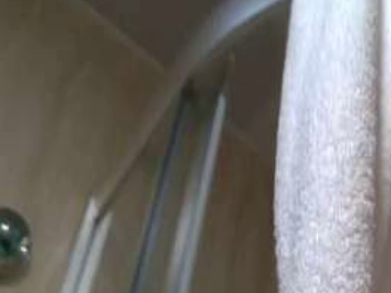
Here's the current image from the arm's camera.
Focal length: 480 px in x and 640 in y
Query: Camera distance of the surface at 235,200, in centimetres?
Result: 119.7
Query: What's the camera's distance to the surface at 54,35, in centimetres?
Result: 112.5
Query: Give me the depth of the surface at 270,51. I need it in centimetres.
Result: 108.9
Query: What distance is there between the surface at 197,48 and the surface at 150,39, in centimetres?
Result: 51.8
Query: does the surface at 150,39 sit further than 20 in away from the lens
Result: yes
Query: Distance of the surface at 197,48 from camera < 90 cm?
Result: yes
